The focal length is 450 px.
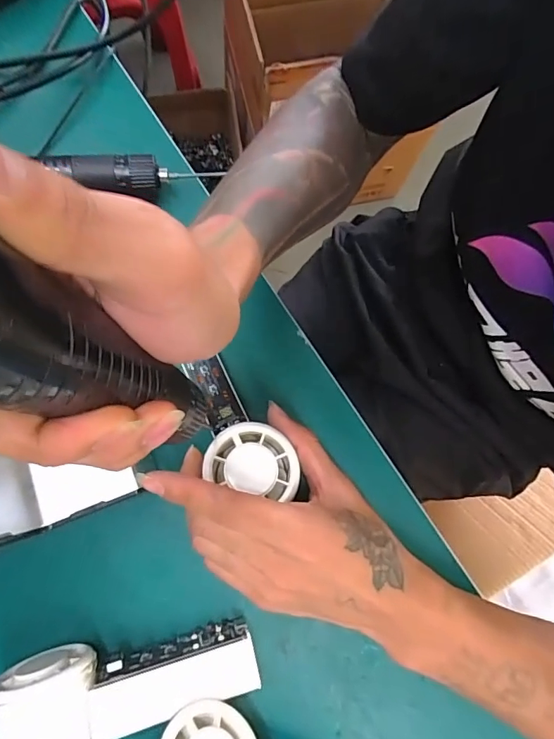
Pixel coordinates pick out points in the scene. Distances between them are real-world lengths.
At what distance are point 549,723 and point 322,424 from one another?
0.684 ft

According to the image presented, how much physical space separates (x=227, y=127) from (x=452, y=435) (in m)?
0.93

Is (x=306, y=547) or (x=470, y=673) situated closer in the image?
(x=306, y=547)

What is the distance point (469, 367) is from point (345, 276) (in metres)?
0.16

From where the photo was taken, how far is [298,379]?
34.5 centimetres

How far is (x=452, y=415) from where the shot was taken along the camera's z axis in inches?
17.57

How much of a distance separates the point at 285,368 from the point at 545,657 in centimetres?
22.9

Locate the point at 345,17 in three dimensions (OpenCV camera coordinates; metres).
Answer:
(0.170, -0.877, 1.093)

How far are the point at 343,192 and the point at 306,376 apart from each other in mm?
135

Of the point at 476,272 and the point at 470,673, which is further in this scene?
the point at 476,272

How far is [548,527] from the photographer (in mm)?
669

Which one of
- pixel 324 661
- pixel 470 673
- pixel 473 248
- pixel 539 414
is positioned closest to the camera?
pixel 470 673

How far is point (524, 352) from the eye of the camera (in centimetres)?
37.2

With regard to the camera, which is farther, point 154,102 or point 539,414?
point 154,102

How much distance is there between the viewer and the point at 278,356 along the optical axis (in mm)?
344

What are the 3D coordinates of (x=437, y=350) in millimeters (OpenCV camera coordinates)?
(156, -20, 452)

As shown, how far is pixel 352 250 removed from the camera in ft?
1.67

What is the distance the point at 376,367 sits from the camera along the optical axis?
0.46 metres

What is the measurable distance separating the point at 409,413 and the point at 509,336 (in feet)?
0.40

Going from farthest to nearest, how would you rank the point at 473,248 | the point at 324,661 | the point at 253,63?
1. the point at 253,63
2. the point at 473,248
3. the point at 324,661

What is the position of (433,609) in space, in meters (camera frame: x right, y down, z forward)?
(0.087, 0.134, 0.265)

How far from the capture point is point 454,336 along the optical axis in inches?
17.36

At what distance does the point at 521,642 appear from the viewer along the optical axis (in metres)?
0.27
